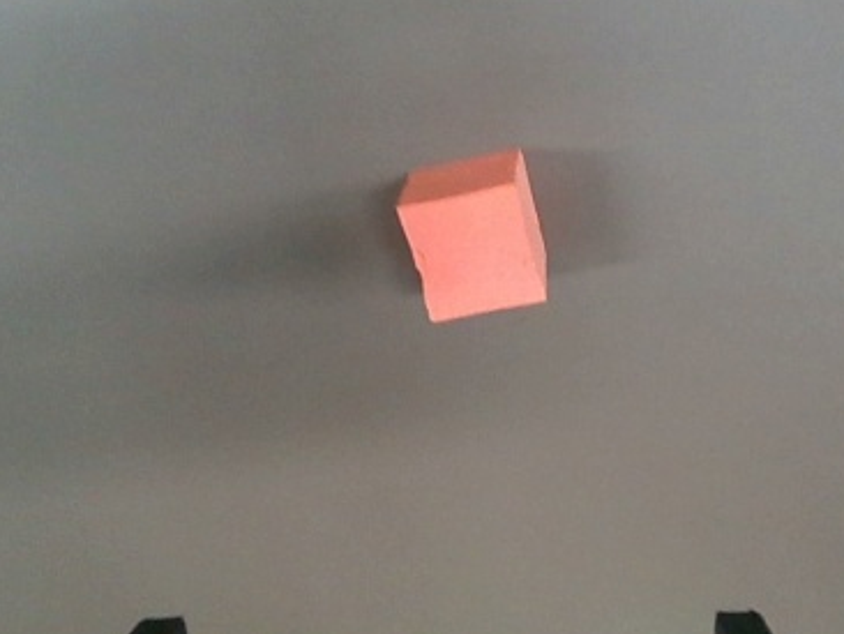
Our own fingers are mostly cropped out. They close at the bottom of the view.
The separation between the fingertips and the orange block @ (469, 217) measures 277 millimeters.
